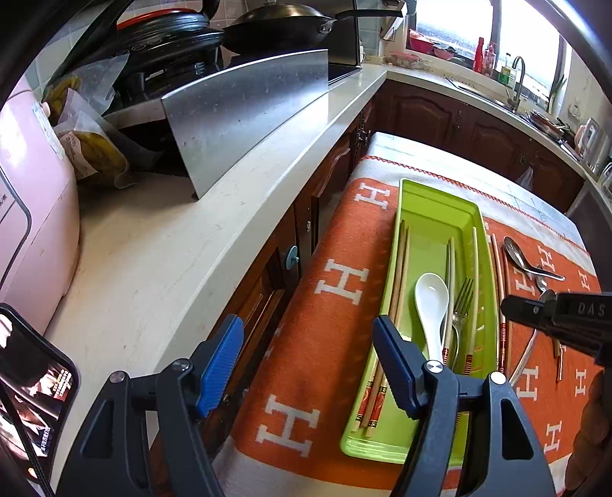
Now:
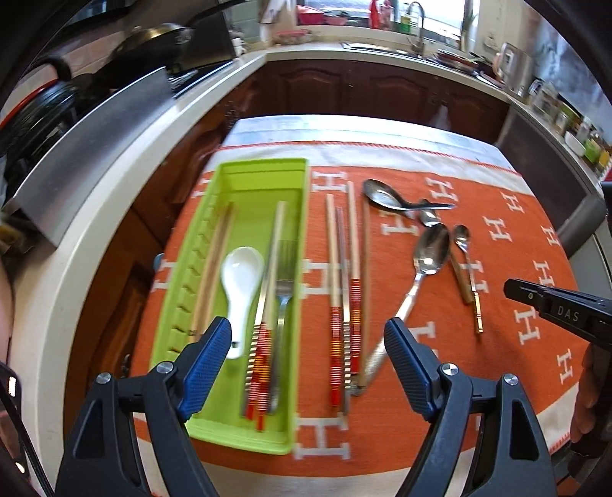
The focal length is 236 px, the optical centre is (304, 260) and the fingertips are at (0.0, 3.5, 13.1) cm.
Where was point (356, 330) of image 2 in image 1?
[502, 365]
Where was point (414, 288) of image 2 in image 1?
[532, 339]
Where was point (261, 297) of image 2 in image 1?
[444, 325]
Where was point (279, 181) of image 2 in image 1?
[445, 215]
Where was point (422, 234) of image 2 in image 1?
[536, 295]
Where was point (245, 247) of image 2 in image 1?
[433, 274]
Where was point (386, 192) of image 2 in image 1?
[516, 251]
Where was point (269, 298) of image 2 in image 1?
[449, 327]
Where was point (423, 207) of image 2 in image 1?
[539, 272]
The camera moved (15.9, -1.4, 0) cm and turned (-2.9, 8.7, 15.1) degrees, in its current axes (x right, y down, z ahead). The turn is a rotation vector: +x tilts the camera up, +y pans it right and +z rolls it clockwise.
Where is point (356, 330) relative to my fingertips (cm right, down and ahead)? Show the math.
Match in image 1: (502, 365)
Lens distortion: too large to triangulate
Depth by eye ~ 20.1 cm
Right of the camera ~ 4.7 cm
Down from the camera ~ 6.2 cm
From the fingertips = (right, down, depth) - fingertips = (4.7, 6.2, 20.1) - (0.0, 3.5, 13.1) = (4.7, 2.7, 7.0) cm
Between the fingers? no
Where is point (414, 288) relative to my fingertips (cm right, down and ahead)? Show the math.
Match in image 1: (532, 339)
Lens distortion: too large to triangulate
Depth by eye ~ 22.1 cm
Right of the camera ~ 11.2 cm
Down from the camera ~ 2.8 cm
From the fingertips = (right, down, depth) - fingertips = (11.2, 2.8, 22.1) - (0.0, 3.5, 13.1) = (11.2, -0.7, 9.0) cm
Between the fingers? no
